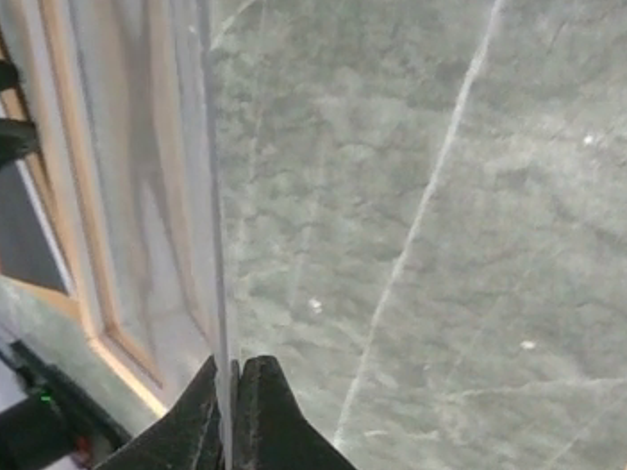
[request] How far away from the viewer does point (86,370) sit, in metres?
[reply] Approximately 0.595 m.
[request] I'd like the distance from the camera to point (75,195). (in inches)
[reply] Around 17.3 in.
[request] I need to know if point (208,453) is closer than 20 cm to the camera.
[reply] yes
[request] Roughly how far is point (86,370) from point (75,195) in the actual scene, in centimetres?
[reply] Close to 20.6 cm.
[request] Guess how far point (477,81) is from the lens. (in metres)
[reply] Roughly 0.204 m.
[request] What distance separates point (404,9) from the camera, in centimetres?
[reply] About 21.2 cm from the camera.
